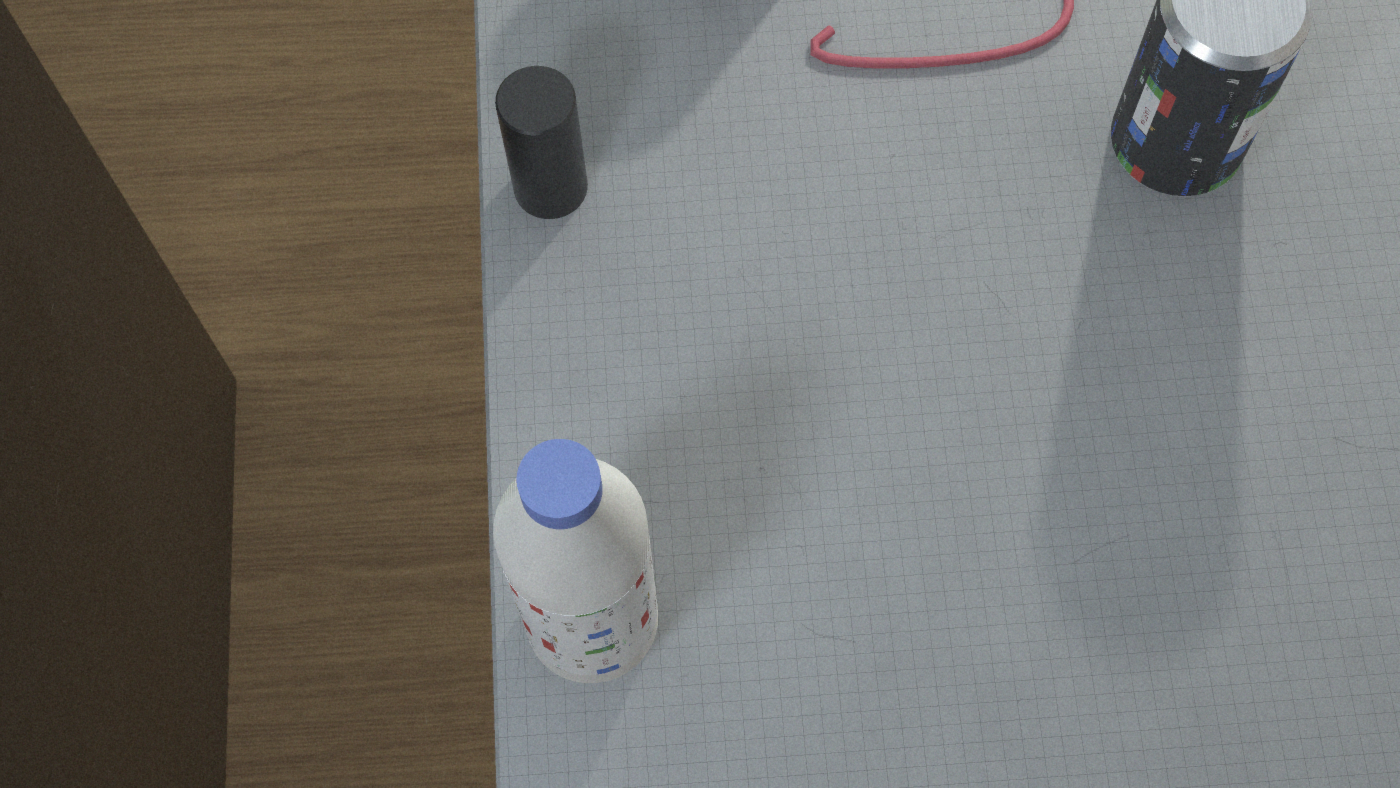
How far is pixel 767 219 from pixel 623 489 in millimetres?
244

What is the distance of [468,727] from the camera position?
174.1 centimetres

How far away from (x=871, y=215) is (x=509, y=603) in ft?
0.848

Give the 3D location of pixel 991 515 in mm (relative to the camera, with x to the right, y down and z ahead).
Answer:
(133, 55, 852)

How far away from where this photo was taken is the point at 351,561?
1.805 meters

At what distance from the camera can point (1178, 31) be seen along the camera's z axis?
80.9 centimetres

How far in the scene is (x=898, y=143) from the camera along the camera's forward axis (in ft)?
3.040

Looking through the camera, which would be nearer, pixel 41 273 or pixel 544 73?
pixel 544 73

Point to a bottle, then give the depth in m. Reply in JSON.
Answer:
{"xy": [578, 562], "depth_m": 0.692}

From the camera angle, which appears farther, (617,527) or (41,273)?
(41,273)

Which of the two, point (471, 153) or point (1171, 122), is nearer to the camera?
point (1171, 122)

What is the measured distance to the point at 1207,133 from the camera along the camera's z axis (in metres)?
0.853

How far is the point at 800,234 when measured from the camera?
0.908 meters

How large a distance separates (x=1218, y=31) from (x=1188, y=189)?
0.112m

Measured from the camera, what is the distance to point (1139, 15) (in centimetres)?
95.4

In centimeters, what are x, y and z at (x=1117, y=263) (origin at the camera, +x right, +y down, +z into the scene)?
(20.1, -6.3, 90.0)

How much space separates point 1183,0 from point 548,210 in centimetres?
30.9

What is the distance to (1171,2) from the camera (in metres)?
0.813
